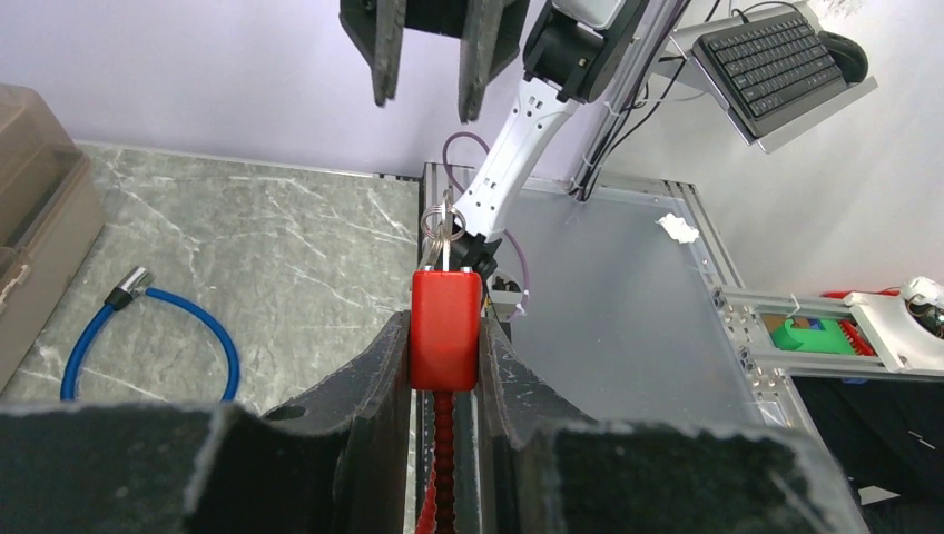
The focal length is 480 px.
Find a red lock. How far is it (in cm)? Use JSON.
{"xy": [446, 289], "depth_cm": 12.3}
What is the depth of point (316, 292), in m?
0.682
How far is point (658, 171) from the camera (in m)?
1.052
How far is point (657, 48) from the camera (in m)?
0.708
